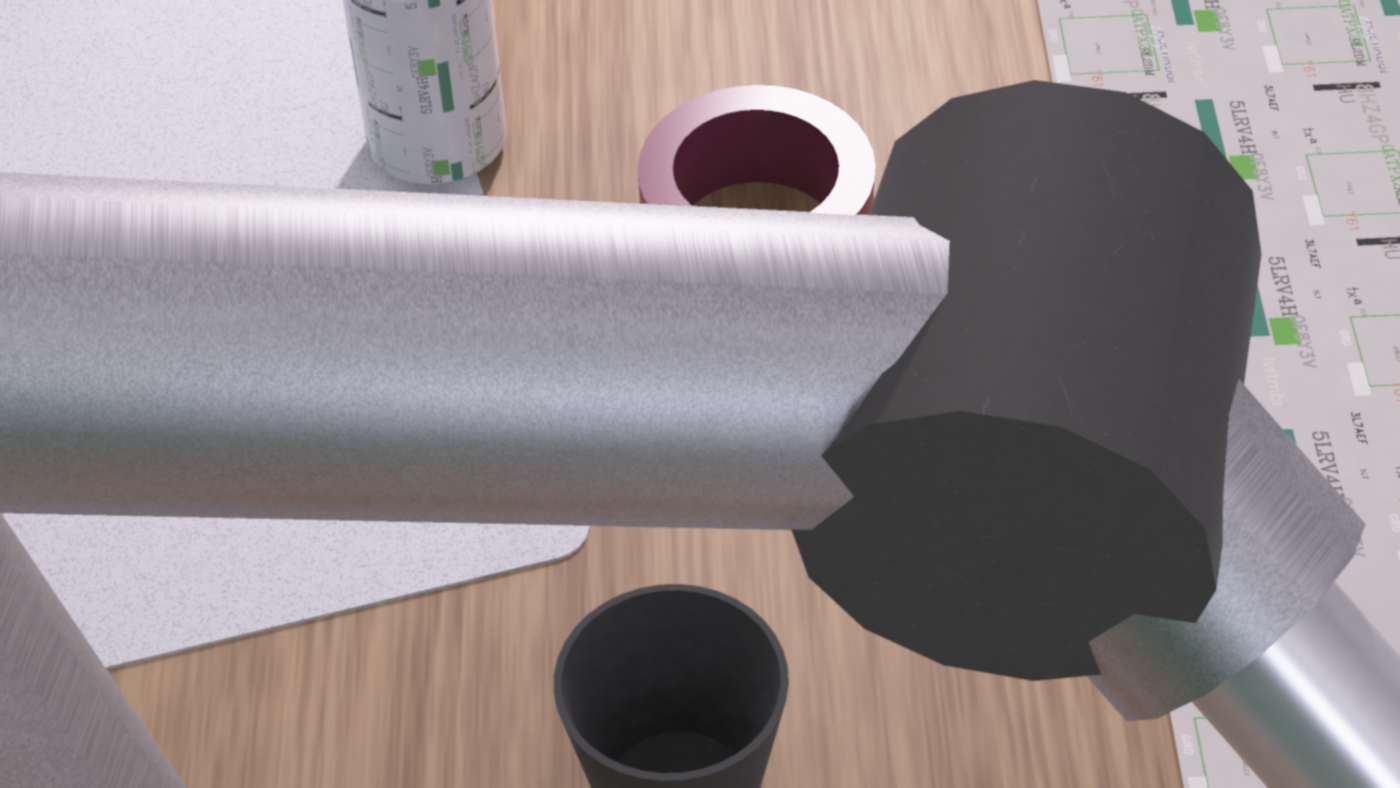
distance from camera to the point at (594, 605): 1.073 m.
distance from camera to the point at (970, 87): 1.270 m.
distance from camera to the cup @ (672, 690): 1.012 m.
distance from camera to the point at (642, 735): 1.023 m.
